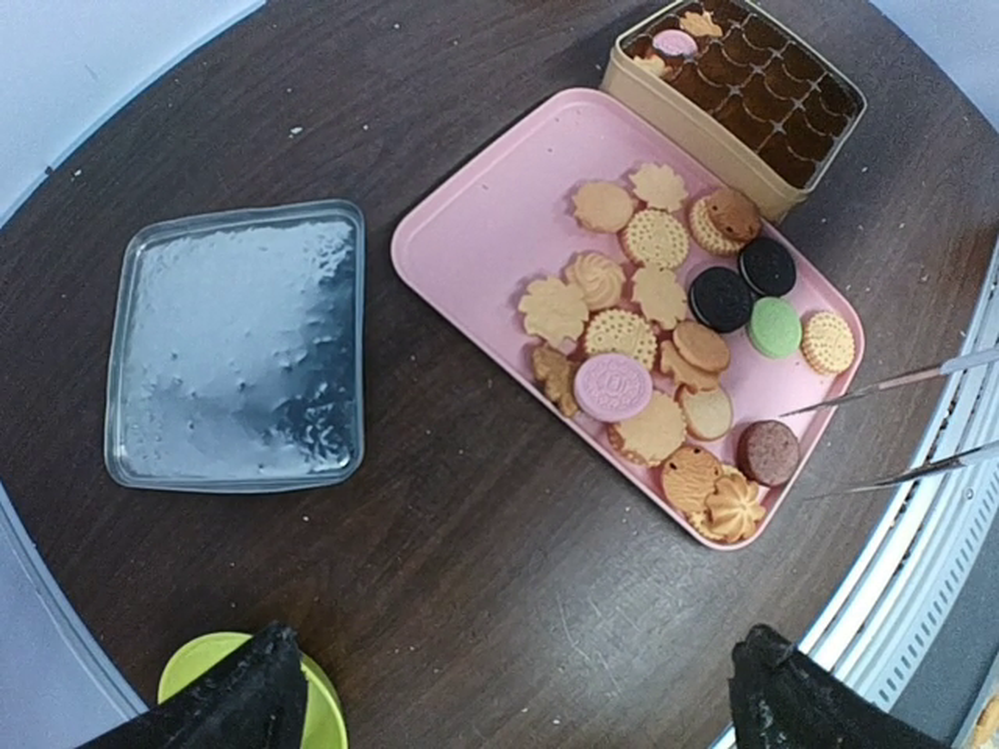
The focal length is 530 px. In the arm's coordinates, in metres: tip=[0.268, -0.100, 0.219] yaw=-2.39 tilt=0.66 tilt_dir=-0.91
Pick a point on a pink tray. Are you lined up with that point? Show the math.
Pink tray: pixel (497, 230)
Going straight down, the gripper lands at: (490, 563)
Error right in the picture ≈ 0.001 m
Error up in the picture ≈ 0.212 m
Picture right, in the arm's axes = (cos(yaw), sin(yaw)) = (cos(-2.39), sin(-2.39)) = (-0.731, -0.683)
Picture up, in the arm's axes = (-sin(yaw), cos(yaw)) = (0.683, -0.731)
Move = error right · picture right + error up · picture up = 0.001 · (-0.731, -0.683) + 0.212 · (0.683, -0.731) = (0.144, -0.156) m
Goal = tip + move = (0.268, -0.100) + (0.144, -0.156) = (0.412, -0.256) m
Distance to move = √(0.144² + (-0.156)²) = 0.212 m
Lined up (within 0.02 m)? 0.212 ≥ 0.02, so no
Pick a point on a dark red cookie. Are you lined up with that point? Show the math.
Dark red cookie: pixel (768, 456)
Going straight down, the gripper lands at: (490, 563)
Error right in the picture ≈ 0.177 m
Error up in the picture ≈ 0.062 m
Picture right, in the arm's axes = (cos(yaw), sin(yaw)) = (cos(-2.39), sin(-2.39)) = (-0.731, -0.683)
Picture up, in the arm's axes = (-sin(yaw), cos(yaw)) = (0.683, -0.731)
Move = error right · picture right + error up · picture up = 0.177 · (-0.731, -0.683) + 0.062 · (0.683, -0.731) = (-0.087, -0.166) m
Goal = tip + move = (0.268, -0.100) + (-0.087, -0.166) = (0.181, -0.266) m
Distance to move = √((-0.087)² + (-0.166)²) = 0.187 m
Lined up (within 0.02 m)? 0.187 ≥ 0.02, so no
